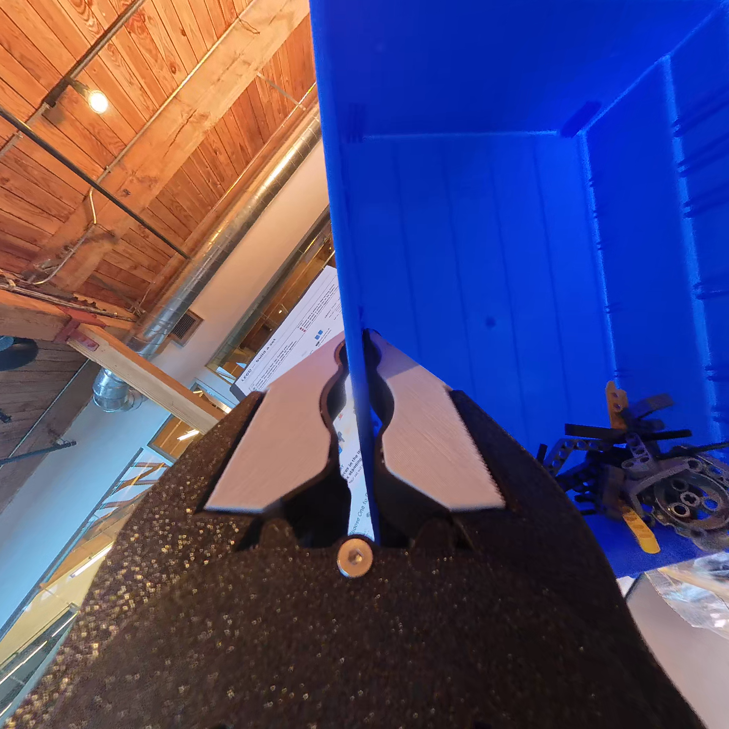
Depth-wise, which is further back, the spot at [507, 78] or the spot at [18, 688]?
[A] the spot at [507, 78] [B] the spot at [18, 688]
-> B
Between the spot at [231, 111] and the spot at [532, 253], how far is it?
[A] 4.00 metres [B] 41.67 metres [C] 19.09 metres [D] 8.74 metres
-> A
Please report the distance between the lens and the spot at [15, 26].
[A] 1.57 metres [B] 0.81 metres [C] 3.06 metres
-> A
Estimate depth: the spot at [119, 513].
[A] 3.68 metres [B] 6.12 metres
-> A
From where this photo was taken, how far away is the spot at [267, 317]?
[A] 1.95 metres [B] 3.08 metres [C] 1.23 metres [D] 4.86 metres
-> D
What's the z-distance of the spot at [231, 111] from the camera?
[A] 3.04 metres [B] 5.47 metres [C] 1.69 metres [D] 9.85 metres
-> A
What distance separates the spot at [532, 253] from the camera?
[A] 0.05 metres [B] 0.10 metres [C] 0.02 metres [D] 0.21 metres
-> D
